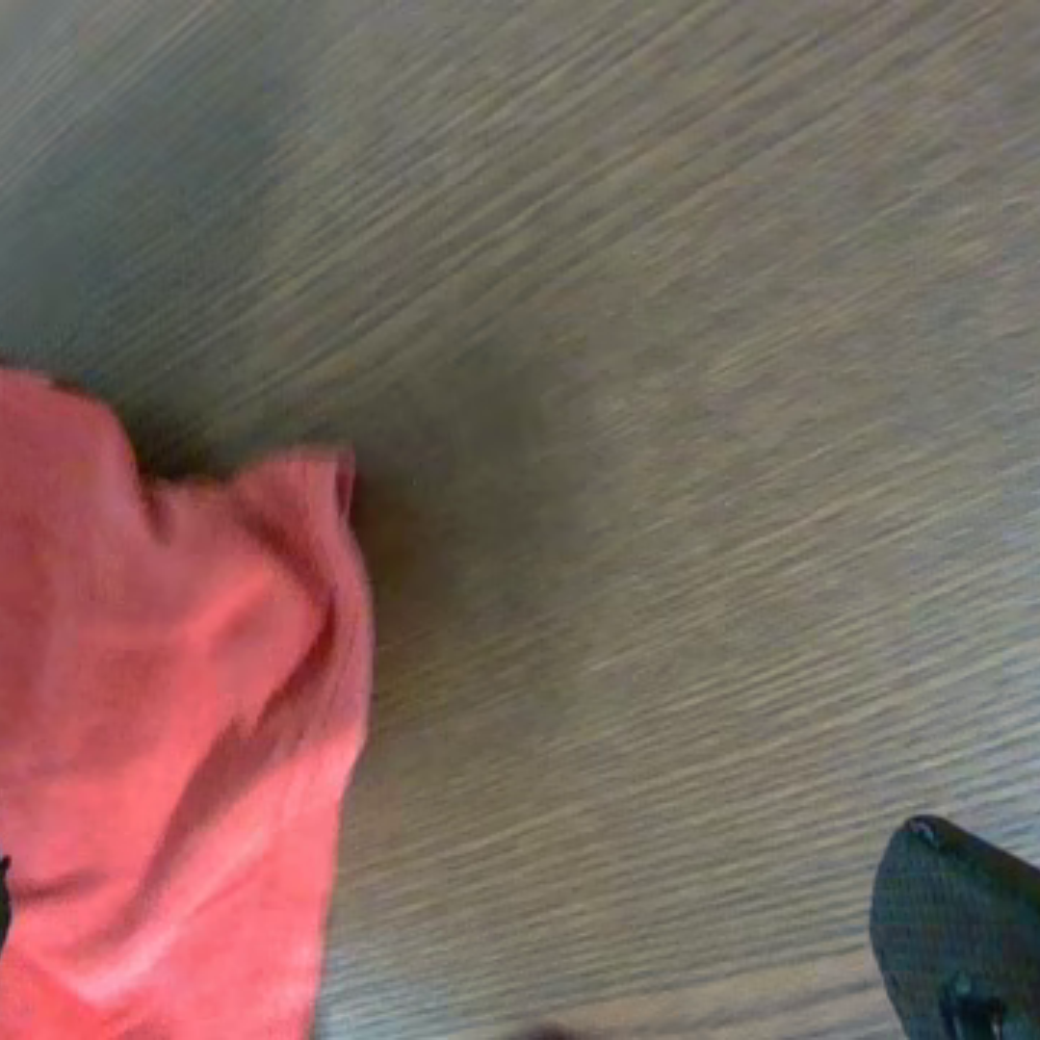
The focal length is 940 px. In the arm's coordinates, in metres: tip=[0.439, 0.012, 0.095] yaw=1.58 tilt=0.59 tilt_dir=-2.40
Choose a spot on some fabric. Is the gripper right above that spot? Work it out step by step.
Fabric: at (47, 637)
Going straight down, the gripper lands at: (647, 690)
Offset right in the picture: about -0.132 m
Offset up in the picture: about 0.006 m
Picture right, in the arm's axes = (cos(yaw), sin(yaw)) = (cos(1.58), sin(1.58)) = (-0.009, 1.000)
Picture up, in the arm's axes = (-sin(yaw), cos(yaw)) = (-1.000, -0.009)
Move = offset right * picture right + offset up * picture up = -0.132 * (-0.009, 1.000) + 0.006 * (-1.000, -0.009) = (-0.005, -0.132) m
Target = tip + move = (0.439, 0.012) + (-0.005, -0.132) = (0.434, -0.120) m
Distance to move = sqrt((-0.005)^2 + (-0.132)^2) = 0.132 m
Lined up (within 0.02 m)? 0.132 >= 0.02, so no
